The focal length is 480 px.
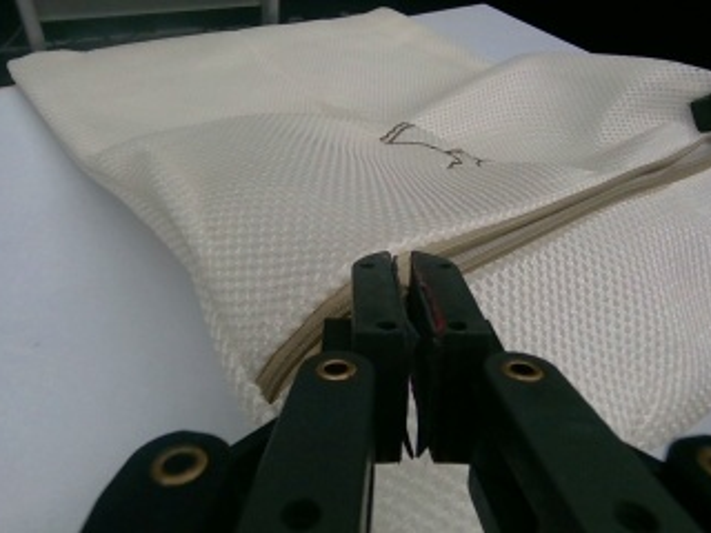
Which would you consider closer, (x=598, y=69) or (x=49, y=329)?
(x=49, y=329)

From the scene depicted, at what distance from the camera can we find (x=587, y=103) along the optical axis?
1.121ft

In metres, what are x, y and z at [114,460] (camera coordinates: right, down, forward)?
(-0.092, 0.075, 0.183)

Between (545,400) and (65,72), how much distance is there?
1.400ft

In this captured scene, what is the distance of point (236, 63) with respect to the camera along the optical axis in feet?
1.38

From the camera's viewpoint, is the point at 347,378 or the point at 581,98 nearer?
the point at 347,378

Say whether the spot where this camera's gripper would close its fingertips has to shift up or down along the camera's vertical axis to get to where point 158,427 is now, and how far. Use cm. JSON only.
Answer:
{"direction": "down", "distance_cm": 5.8}

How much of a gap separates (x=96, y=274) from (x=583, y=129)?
318 millimetres

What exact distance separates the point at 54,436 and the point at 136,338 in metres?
0.05

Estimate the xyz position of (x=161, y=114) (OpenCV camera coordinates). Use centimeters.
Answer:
(-14.0, -11.0, 34.6)

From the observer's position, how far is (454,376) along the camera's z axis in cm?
7.8

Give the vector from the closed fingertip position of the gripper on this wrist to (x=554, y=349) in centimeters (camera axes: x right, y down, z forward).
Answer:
(5.9, 2.1, 5.1)

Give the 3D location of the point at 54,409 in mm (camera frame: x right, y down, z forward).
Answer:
(-122, 58, 193)

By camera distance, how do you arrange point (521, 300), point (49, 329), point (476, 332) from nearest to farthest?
point (476, 332)
point (521, 300)
point (49, 329)

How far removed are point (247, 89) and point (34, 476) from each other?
31.0 cm

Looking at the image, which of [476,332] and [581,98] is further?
[581,98]

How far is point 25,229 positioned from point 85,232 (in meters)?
0.03

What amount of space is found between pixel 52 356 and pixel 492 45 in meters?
0.53

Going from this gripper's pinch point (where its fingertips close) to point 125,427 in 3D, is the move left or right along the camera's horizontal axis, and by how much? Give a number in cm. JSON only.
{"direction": "left", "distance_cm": 10.2}

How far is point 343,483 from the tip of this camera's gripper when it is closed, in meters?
0.06

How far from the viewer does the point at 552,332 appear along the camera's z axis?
0.545 feet

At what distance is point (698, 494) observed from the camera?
0.181 feet

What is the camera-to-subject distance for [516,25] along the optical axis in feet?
1.99

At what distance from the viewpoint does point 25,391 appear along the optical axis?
0.645 feet

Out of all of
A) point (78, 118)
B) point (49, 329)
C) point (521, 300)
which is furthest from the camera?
point (78, 118)

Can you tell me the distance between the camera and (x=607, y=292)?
0.588 feet

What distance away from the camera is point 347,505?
0.05 m
